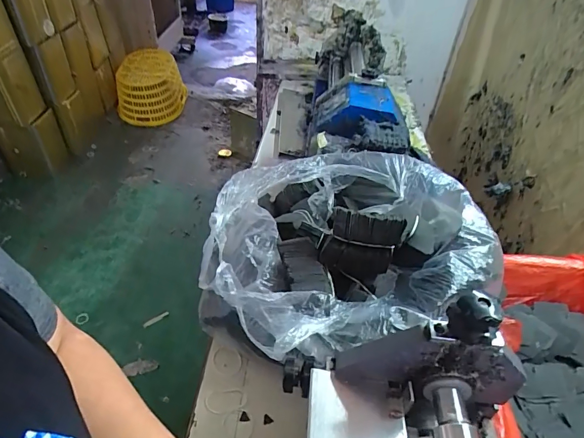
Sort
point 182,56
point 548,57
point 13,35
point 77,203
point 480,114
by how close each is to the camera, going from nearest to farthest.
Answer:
point 548,57
point 480,114
point 13,35
point 77,203
point 182,56

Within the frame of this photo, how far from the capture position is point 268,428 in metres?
0.563

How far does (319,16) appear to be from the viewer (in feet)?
3.883

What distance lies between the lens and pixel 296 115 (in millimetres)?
1221

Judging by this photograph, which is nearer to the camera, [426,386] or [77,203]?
[426,386]

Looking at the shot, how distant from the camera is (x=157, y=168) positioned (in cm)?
196.2

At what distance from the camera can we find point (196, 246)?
1.693 m

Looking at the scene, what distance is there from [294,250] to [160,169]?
5.178 ft

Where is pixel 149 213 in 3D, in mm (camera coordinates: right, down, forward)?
(-657, -25, 1786)

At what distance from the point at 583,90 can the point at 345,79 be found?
0.468m

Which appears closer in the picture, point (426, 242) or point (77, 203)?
point (426, 242)

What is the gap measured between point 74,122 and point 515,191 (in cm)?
189.7

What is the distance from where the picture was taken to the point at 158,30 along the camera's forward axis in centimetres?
253.1

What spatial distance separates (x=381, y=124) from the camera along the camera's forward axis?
775 millimetres

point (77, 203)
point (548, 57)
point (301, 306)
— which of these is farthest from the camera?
point (77, 203)

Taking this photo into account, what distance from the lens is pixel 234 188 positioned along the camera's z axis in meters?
0.657

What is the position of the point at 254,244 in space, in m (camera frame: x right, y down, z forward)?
(-0.057, 0.038, 0.590)

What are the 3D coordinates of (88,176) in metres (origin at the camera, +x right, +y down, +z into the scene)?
(-0.981, -0.206, 1.865)

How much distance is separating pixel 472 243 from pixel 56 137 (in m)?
1.860

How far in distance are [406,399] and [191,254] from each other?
1350mm

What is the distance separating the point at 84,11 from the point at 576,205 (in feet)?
6.975

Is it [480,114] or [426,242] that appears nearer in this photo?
[426,242]

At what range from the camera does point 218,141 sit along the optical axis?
2.142m
